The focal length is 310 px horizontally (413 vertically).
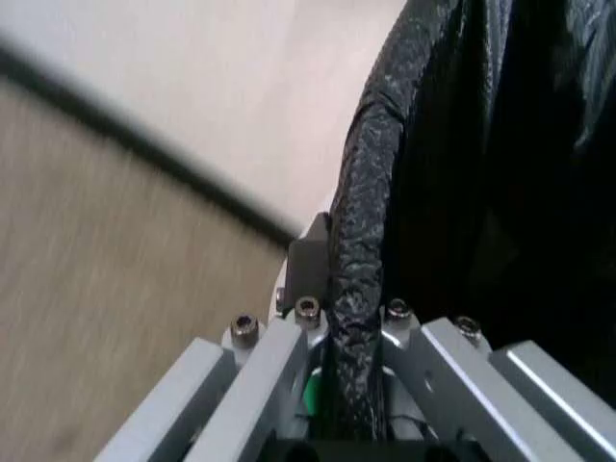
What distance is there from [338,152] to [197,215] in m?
0.245

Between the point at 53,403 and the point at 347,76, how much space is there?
17.37 inches

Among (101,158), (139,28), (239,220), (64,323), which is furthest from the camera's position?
(239,220)

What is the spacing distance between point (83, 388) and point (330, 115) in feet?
1.297

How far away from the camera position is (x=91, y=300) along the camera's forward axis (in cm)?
37.2

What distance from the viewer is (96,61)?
431 millimetres

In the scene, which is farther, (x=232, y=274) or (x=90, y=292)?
(x=232, y=274)

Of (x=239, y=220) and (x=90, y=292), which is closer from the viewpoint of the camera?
(x=90, y=292)

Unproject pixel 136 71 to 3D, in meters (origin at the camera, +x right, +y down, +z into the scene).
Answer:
(-0.243, -0.172, 0.436)

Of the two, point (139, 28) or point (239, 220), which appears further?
point (239, 220)

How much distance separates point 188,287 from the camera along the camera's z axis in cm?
45.2

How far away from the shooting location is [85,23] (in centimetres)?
40.4

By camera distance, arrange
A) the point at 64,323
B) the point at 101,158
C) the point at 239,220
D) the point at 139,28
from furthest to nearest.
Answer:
the point at 239,220 → the point at 101,158 → the point at 139,28 → the point at 64,323

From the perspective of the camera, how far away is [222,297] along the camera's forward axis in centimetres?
47.6

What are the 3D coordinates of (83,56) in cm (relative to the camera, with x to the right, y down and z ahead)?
(-31.3, -18.5, 42.8)

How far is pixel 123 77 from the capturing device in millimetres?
441

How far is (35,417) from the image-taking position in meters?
0.300

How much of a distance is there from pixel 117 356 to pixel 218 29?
0.327 metres

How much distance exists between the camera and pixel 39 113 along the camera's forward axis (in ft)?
1.453

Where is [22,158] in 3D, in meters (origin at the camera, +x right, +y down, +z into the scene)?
(-0.372, -0.074, 0.401)

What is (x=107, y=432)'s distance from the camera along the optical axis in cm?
32.5

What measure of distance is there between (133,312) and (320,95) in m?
0.331

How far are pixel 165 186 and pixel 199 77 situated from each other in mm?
151
